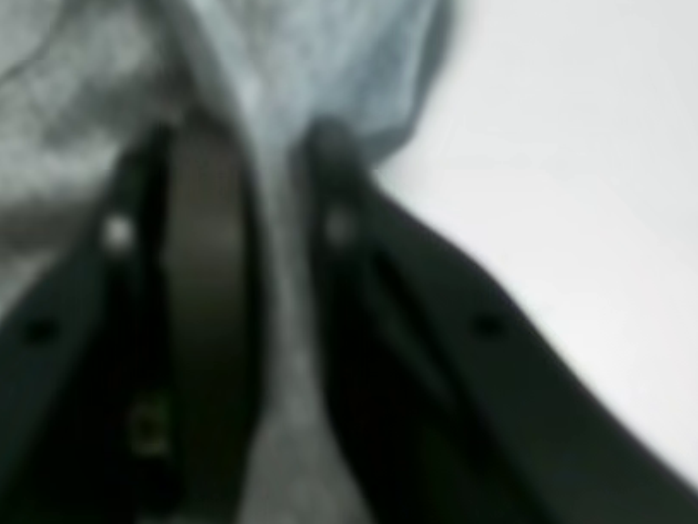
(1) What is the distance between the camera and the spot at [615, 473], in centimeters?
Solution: 6.6 cm
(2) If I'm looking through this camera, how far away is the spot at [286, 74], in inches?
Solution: 4.5 in
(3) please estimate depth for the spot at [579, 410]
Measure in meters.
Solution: 0.072 m
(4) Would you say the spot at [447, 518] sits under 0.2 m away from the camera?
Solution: yes
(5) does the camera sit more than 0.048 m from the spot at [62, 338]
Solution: yes
